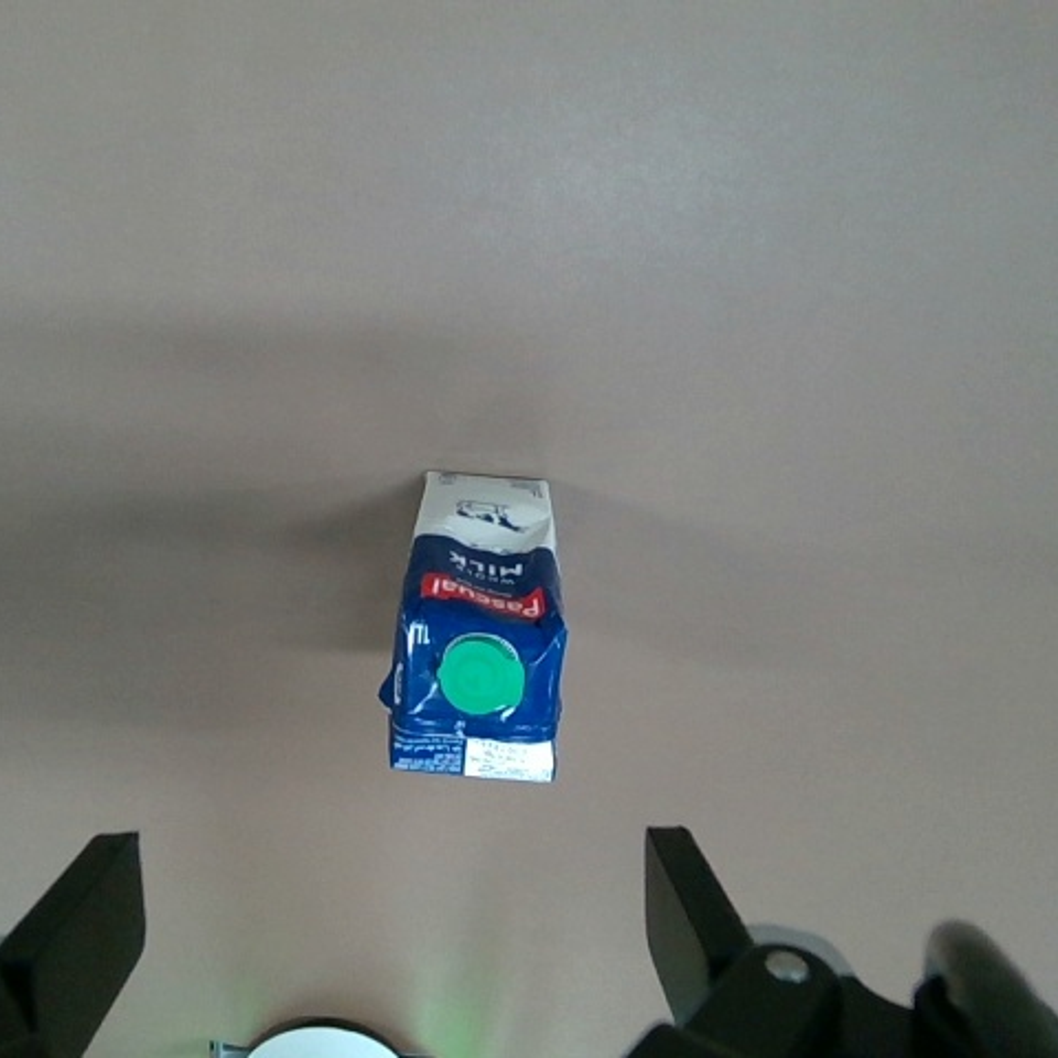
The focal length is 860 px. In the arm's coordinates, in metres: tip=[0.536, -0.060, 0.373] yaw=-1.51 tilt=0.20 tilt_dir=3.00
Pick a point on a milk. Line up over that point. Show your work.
Milk: pixel (479, 640)
Spot straight below the gripper: (449, 443)
Error right in the image ~ 0.018 m
Error up in the image ~ -0.040 m
Image right, in the arm's axes = (cos(yaw), sin(yaw)) = (cos(-1.51), sin(-1.51)) = (0.061, -0.998)
Image up, in the arm's axes = (-sin(yaw), cos(yaw)) = (0.998, 0.061)
Move = error right * image right + error up * image up = 0.018 * (0.061, -0.998) + (-0.040) * (0.998, 0.061) = (-0.039, -0.020) m
Goal = tip + move = (0.536, -0.060) + (-0.039, -0.020) = (0.497, -0.080) m
Length of the move = sqrt((-0.039)**2 + (-0.020)**2) = 0.044 m
Lined up before the move (within 0.02 m)? 0.044 >= 0.02, so no
